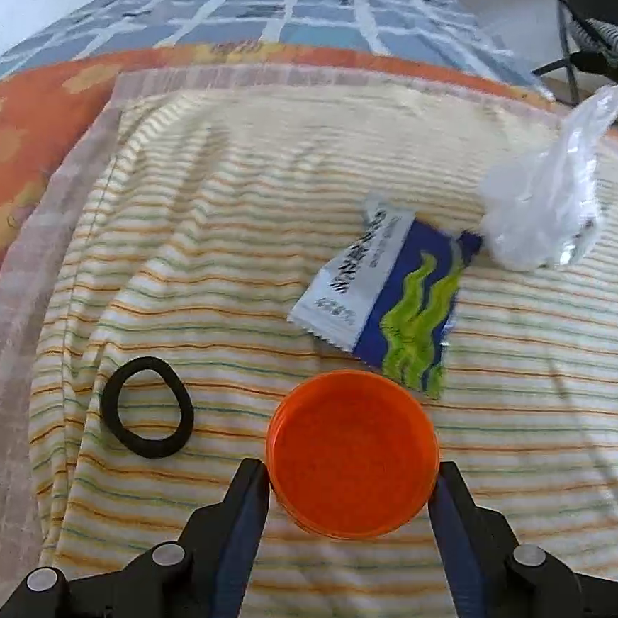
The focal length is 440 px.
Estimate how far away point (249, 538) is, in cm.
9.5
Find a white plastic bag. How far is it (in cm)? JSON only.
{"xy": [542, 209], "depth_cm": 16.9}
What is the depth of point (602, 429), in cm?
18.2
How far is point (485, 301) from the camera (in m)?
0.210
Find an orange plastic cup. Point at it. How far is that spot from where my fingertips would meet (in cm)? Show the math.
Where the fingertips would meet: pixel (344, 475), depth ≈ 13.1 cm
Orange plastic cup: pixel (349, 446), depth ≈ 11.8 cm
Forward = object depth − fingertip depth = 11.8 − 13.1 = -1.3 cm
Right of the fingertips ≈ 0.1 cm
Down from the fingertips ≈ -1.2 cm
Total distance = √(forward² + right² + down²) = √((-1.3)² + 0.1² + (-1.2)²) = 1.8 cm
